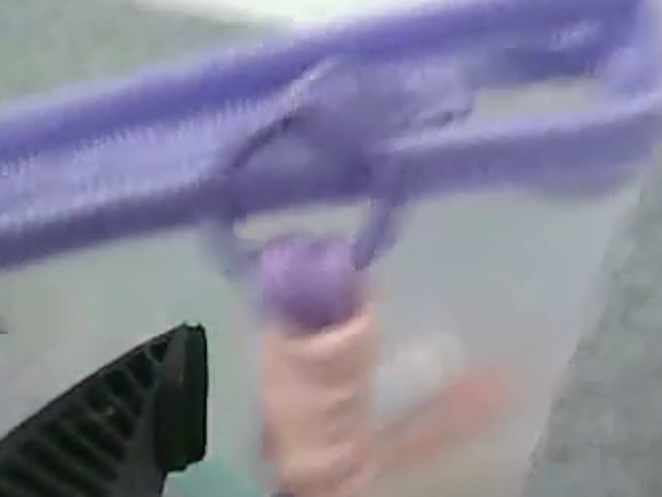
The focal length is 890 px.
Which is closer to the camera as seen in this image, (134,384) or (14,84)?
(134,384)

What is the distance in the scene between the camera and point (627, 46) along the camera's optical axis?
0.387ft

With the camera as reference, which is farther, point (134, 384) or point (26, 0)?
point (26, 0)

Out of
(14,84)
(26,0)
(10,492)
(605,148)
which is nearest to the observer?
(10,492)

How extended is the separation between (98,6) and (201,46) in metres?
0.085

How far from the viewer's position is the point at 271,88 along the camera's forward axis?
11.4cm

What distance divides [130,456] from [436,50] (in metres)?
0.064

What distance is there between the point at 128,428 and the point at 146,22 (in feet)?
1.577

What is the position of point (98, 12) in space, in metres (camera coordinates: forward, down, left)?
(0.553, -0.149, 0.148)

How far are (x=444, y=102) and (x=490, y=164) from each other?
1.2 centimetres

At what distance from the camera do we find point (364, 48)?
4.58 inches

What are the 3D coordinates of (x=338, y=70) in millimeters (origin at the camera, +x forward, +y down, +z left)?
(115, -23, -1)

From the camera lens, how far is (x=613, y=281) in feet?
1.296

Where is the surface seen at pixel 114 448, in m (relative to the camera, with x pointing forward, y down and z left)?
(0.099, 0.022, 0.024)

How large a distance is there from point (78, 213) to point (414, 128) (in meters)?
0.043

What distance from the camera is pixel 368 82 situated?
0.115m

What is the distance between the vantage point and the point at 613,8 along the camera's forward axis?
11.7cm

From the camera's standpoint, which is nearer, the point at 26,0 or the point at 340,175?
the point at 340,175

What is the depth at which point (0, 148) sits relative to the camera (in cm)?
10.7

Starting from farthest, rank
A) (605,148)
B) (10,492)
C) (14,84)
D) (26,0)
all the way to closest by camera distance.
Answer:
1. (26,0)
2. (14,84)
3. (605,148)
4. (10,492)

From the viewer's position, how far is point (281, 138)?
11.0 cm

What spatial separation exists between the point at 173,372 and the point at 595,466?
0.250 meters

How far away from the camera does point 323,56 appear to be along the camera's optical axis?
4.51 inches
